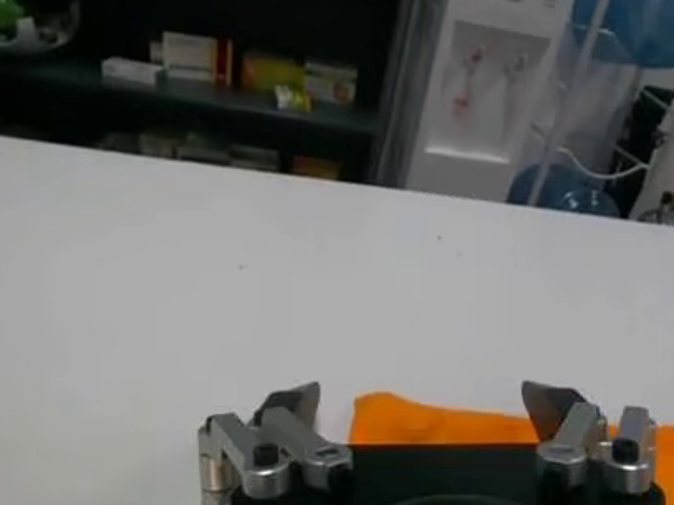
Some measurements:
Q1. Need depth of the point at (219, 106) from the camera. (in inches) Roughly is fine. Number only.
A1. 55

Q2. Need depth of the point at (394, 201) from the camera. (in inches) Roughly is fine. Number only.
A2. 16

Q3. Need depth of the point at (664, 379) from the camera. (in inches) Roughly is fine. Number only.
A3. 11

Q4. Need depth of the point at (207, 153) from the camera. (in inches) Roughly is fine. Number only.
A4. 65

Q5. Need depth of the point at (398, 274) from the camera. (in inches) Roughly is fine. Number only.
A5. 13

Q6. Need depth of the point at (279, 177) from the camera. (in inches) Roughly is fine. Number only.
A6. 16

